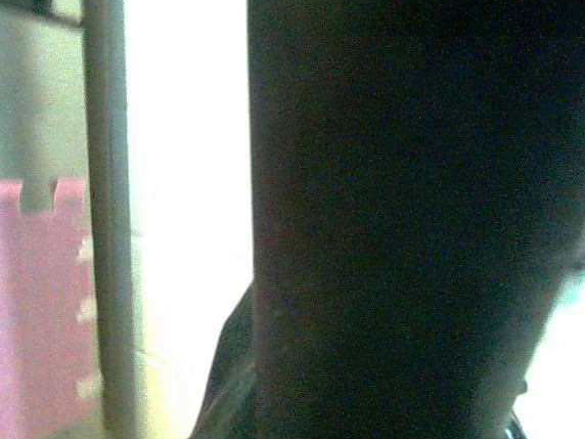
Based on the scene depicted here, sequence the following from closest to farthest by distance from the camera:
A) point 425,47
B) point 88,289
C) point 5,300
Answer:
point 425,47
point 5,300
point 88,289

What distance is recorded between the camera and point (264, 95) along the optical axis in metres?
0.061

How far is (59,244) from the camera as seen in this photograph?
59.1cm

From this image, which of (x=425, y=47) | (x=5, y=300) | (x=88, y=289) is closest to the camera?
(x=425, y=47)

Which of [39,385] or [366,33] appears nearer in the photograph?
[366,33]

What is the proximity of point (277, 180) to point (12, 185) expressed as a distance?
58.3 centimetres

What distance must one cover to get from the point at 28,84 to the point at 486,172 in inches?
24.30

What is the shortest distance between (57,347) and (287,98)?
2.227 feet

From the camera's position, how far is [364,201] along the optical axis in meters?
0.063

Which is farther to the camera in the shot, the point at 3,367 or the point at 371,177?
the point at 3,367

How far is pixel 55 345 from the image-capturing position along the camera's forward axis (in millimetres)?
607

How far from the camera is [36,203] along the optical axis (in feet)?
1.818

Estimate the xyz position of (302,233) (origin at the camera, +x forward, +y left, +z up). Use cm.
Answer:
(6.6, -0.2, -0.2)

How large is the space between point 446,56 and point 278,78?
2.3 centimetres

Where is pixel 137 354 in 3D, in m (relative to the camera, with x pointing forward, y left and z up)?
(0.793, 0.293, -0.255)

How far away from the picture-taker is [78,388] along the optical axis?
650mm

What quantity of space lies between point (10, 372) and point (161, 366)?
250 millimetres

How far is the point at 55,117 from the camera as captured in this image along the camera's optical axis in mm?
563

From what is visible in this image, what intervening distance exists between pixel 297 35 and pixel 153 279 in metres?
0.723

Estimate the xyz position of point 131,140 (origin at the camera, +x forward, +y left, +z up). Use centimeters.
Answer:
(70.3, 27.2, 13.4)

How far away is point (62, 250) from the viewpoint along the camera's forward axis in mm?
595

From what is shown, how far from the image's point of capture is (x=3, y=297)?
538 mm

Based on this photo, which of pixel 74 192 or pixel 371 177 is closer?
pixel 371 177
